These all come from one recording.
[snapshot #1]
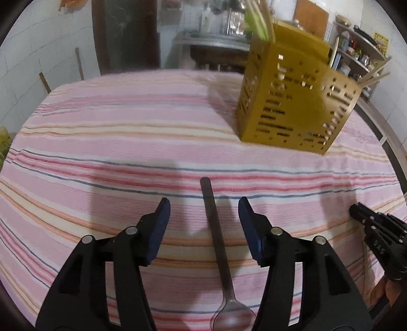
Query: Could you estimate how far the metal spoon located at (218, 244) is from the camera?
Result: About 0.121 meters
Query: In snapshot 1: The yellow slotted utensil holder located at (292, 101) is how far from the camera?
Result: About 0.147 meters
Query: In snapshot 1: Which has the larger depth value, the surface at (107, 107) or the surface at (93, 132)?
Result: The surface at (107, 107)
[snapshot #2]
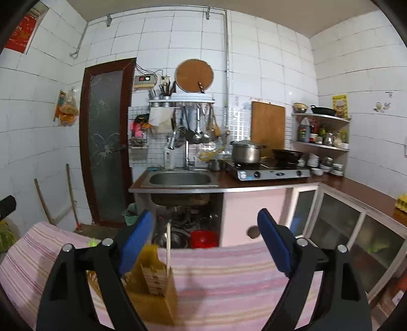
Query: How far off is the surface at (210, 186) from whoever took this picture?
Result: About 1.019 meters
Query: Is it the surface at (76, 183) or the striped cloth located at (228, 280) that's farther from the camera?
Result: The surface at (76, 183)
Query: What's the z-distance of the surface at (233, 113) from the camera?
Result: About 1.453 meters
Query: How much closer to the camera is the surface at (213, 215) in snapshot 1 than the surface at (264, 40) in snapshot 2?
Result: 1.179 meters
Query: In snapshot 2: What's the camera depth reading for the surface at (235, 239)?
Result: About 1.150 meters
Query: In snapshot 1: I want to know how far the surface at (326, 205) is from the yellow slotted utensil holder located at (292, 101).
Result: About 0.132 meters
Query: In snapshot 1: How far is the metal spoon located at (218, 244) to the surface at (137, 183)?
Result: About 0.096 meters
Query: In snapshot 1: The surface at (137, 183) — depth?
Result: About 0.148 meters
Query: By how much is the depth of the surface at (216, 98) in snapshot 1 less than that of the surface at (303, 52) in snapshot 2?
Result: 1.145 meters
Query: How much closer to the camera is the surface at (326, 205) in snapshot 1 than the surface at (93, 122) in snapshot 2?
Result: 1.158 meters
